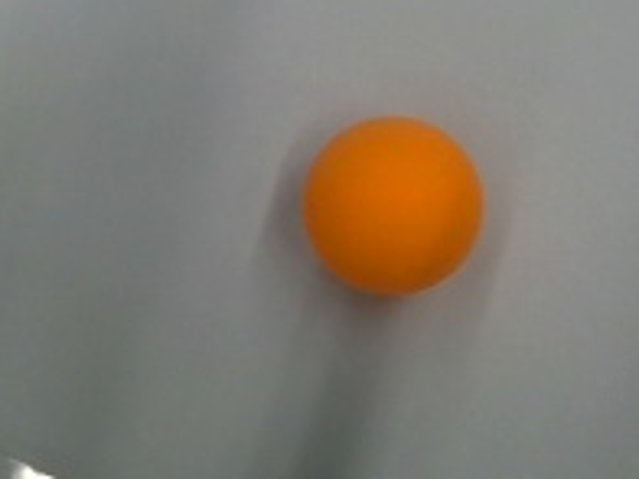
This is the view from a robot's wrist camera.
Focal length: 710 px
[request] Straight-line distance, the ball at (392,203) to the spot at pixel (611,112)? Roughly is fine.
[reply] 3 in.
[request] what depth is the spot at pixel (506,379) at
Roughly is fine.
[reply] 7 in.
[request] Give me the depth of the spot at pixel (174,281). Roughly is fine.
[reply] 7 in.
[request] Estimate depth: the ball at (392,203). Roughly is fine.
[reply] 6 in.
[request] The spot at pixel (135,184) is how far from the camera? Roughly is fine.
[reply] 8 in.
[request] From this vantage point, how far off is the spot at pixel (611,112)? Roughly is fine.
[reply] 7 in.
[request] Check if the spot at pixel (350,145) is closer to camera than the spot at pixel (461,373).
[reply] Yep.
